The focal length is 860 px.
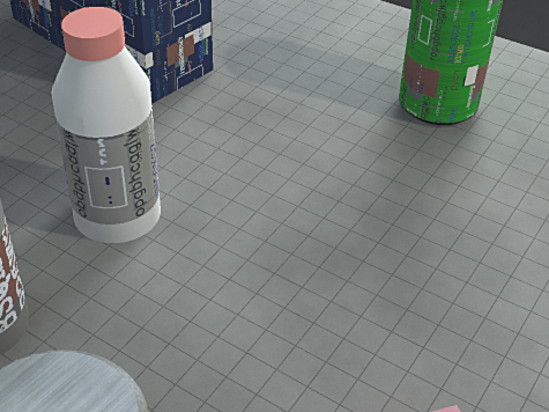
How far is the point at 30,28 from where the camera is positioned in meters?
0.648

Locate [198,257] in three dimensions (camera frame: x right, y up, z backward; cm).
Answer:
(-4.3, -2.9, -47.7)

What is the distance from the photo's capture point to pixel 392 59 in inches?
24.74

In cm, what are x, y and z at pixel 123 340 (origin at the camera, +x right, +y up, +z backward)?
(-7.7, -6.8, -43.3)

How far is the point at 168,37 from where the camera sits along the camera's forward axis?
22.08 inches

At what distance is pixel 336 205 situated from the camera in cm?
51.2

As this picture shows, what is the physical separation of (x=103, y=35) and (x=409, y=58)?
224 mm

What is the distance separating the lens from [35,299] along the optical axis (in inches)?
17.75

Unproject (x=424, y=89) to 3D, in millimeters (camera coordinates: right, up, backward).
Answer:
(96, 74, -553)

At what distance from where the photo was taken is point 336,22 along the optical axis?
2.183ft

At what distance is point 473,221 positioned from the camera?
0.504 metres

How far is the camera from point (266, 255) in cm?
48.0

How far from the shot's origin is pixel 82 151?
1.440 feet
